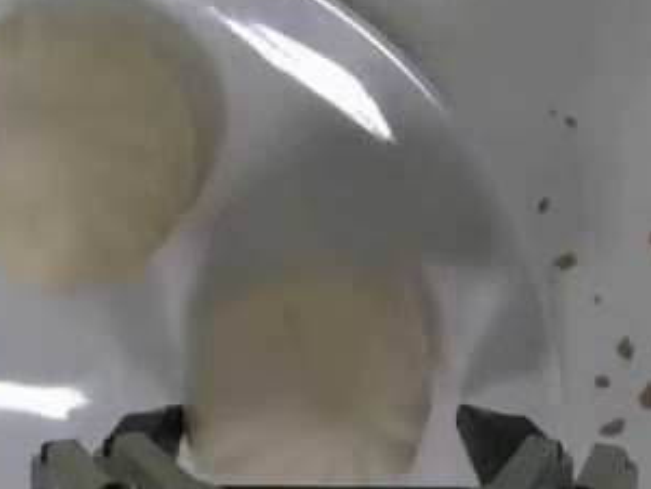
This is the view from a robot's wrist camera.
Q1. How far away from the viewer does the spot at pixel (314, 423) sit? Answer in a sentence.
A1. The spot at pixel (314, 423) is at a depth of 227 mm.

Q2. How far away from the viewer does the spot at pixel (567, 403) sit? Answer in a sentence.
A2. The spot at pixel (567, 403) is at a depth of 268 mm.

Q3. How far away from the viewer does the spot at pixel (546, 130) sit? Answer in a sentence.
A3. The spot at pixel (546, 130) is at a depth of 261 mm.

Q4. How far away from the viewer does the spot at pixel (468, 55) sit? Answer in a sentence.
A4. The spot at pixel (468, 55) is at a depth of 255 mm.

Q5. How far away from the viewer does the spot at pixel (608, 286) sit? Answer in a sentence.
A5. The spot at pixel (608, 286) is at a depth of 268 mm.

Q6. How far away from the viewer does the spot at pixel (59, 72) sit? Answer in a sentence.
A6. The spot at pixel (59, 72) is at a depth of 201 mm.

Q7. Distance of the spot at pixel (314, 5) from the lens? Answer in a sentence.
A7. From the viewpoint of this photo, the spot at pixel (314, 5) is 220 mm away.

